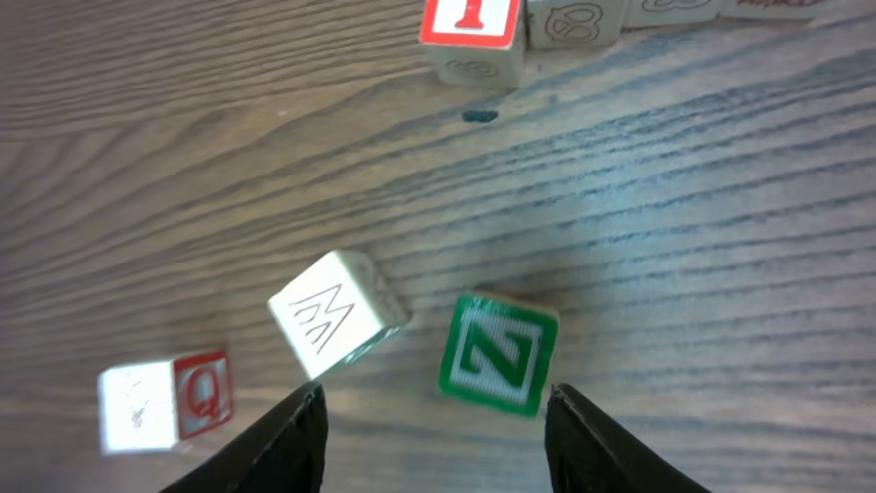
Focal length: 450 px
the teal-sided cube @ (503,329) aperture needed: 0.029 m.
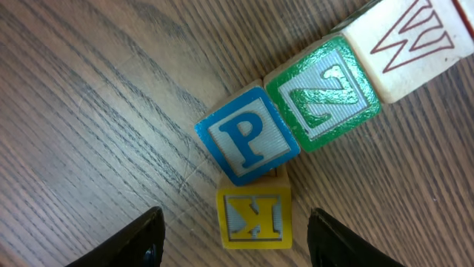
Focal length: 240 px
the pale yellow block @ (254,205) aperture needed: 0.029 m.
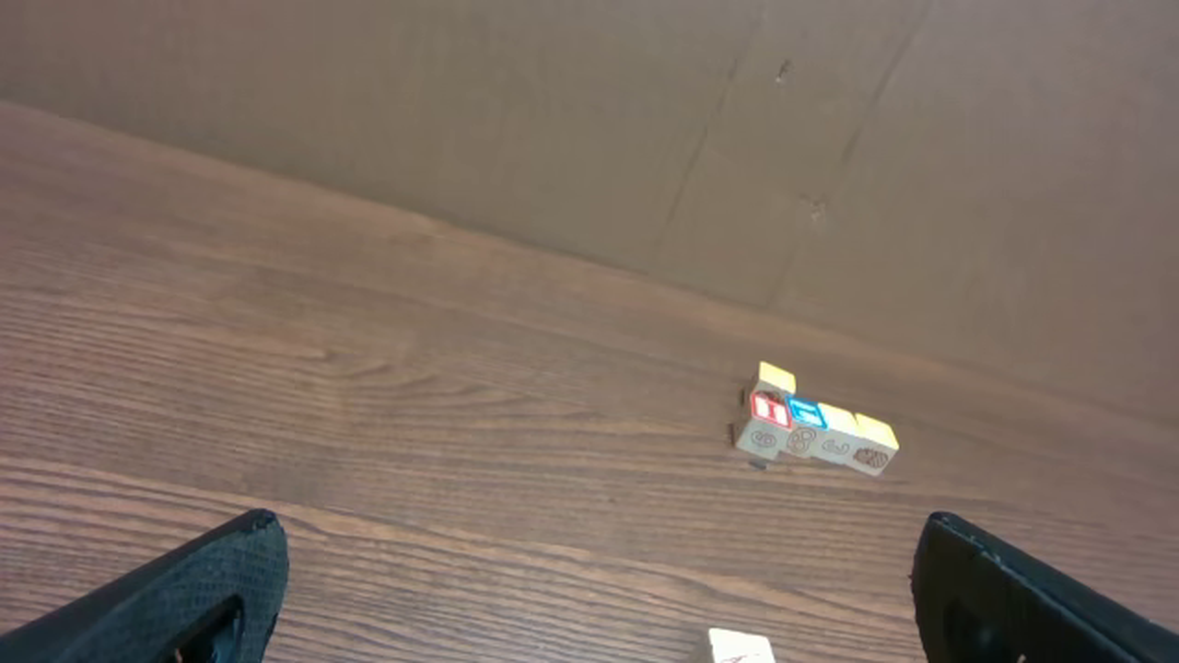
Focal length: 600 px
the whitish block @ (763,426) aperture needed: 0.034 m.
